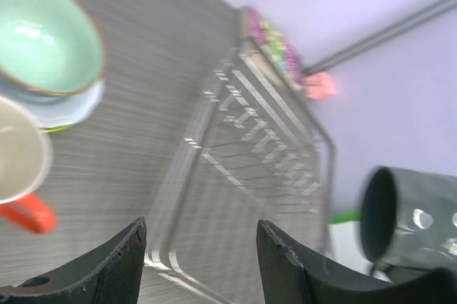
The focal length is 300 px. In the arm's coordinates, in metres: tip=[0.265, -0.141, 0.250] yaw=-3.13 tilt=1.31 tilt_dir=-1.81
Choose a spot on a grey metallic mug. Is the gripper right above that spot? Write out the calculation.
Grey metallic mug: pixel (408, 222)
Spot straight below the gripper: (50, 257)
Gap right in the picture ≈ 0.186 m
Gap up in the picture ≈ 0.019 m
Picture right, in the arm's axes = (cos(yaw), sin(yaw)) = (cos(-3.13), sin(-3.13)) = (-1.000, -0.012)
Picture up, in the arm's axes = (-sin(yaw), cos(yaw)) = (0.012, -1.000)
Move = gap right × picture right + gap up × picture up = 0.186 × (-1.000, -0.012) + 0.019 × (0.012, -1.000) = (-0.186, -0.021) m
Target = tip + move = (0.265, -0.141) + (-0.186, -0.021) = (0.079, -0.162) m
Distance to move = √((-0.186)² + (-0.021)²) = 0.187 m
Lined up (within 0.02 m)? 0.187 ≥ 0.02, so no
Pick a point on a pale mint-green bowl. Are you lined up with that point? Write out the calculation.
Pale mint-green bowl: pixel (45, 44)
Spot straight below the gripper: (50, 257)
Gap right in the picture ≈ -0.049 m
Gap up in the picture ≈ 0.230 m
Picture right, in the arm's axes = (cos(yaw), sin(yaw)) = (cos(-3.13), sin(-3.13)) = (-1.000, -0.012)
Picture up, in the arm's axes = (-sin(yaw), cos(yaw)) = (0.012, -1.000)
Move = gap right × picture right + gap up × picture up = -0.049 × (-1.000, -0.012) + 0.230 × (0.012, -1.000) = (0.052, -0.229) m
Target = tip + move = (0.265, -0.141) + (0.052, -0.229) = (0.317, -0.370) m
Distance to move = √(0.052² + (-0.229)²) = 0.235 m
Lined up (within 0.02 m)? 0.235 ≥ 0.02, so no
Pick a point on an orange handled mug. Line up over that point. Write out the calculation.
Orange handled mug: pixel (7, 150)
Spot straight below the gripper: (50, 257)
Gap right in the picture ≈ -0.062 m
Gap up in the picture ≈ 0.090 m
Picture right, in the arm's axes = (cos(yaw), sin(yaw)) = (cos(-3.13), sin(-3.13)) = (-1.000, -0.012)
Picture up, in the arm's axes = (-sin(yaw), cos(yaw)) = (0.012, -1.000)
Move = gap right × picture right + gap up × picture up = -0.062 × (-1.000, -0.012) + 0.090 × (0.012, -1.000) = (0.063, -0.089) m
Target = tip + move = (0.265, -0.141) + (0.063, -0.089) = (0.328, -0.230) m
Distance to move = √(0.063² + (-0.089)²) = 0.109 m
Lined up to begin with (within 0.02 m)? 0.109 ≥ 0.02, so no
